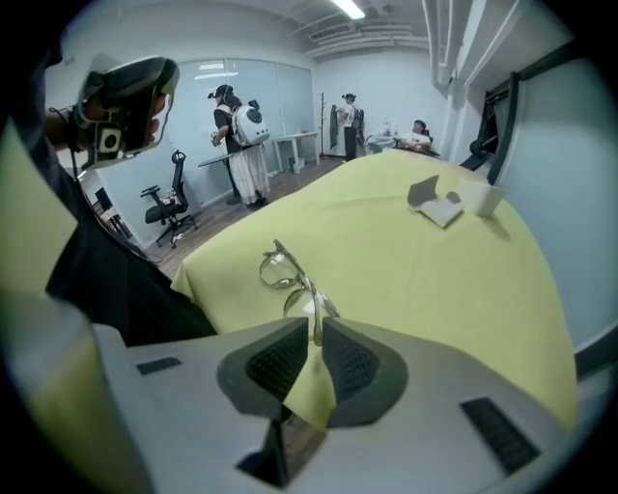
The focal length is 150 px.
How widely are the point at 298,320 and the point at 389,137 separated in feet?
11.095

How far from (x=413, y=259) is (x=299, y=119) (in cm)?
392.3

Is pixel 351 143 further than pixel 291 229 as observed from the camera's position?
Yes

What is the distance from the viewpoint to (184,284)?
0.204 metres

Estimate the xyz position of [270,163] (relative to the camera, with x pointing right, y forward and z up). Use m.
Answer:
(-0.908, 2.756, 1.713)

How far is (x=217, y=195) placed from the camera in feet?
7.184

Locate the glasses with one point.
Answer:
(280,271)

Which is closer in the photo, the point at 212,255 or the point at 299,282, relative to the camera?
the point at 299,282

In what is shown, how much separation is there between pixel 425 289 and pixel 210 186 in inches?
112.50

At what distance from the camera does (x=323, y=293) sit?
0.165 metres

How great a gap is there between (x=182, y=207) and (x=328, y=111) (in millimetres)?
3673

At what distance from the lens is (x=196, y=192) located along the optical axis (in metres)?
1.894

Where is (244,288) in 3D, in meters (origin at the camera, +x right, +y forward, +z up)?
(-0.091, 0.176, -0.057)

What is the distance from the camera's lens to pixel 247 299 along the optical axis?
16.5 centimetres

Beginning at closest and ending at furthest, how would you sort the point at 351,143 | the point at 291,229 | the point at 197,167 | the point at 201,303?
the point at 201,303, the point at 291,229, the point at 197,167, the point at 351,143

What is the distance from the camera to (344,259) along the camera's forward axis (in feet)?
0.662

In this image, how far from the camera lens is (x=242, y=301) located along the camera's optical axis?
16.3 cm

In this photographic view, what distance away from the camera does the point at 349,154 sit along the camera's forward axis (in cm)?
318.1
